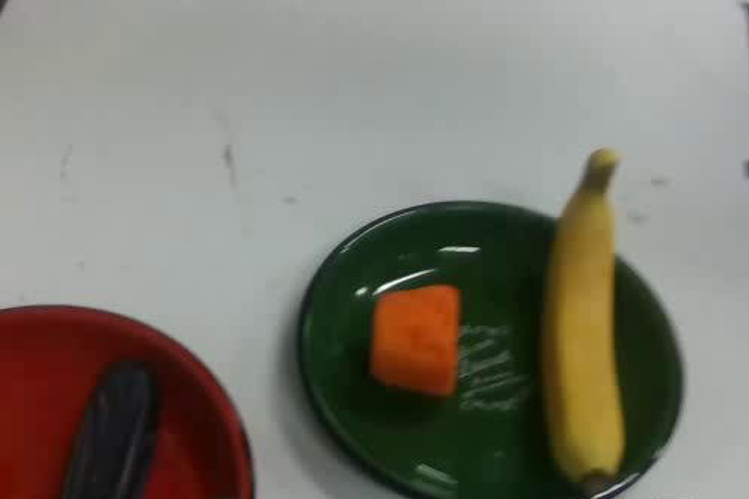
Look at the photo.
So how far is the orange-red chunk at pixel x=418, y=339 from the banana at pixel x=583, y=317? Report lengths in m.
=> roughly 0.100 metres
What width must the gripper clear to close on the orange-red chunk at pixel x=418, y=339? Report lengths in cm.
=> roughly 4.6 centimetres
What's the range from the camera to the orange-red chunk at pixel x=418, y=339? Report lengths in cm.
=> roughly 49.0 centimetres
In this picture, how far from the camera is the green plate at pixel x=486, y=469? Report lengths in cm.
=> roughly 50.5 centimetres
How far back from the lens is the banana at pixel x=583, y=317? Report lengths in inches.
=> roughly 20.3 inches
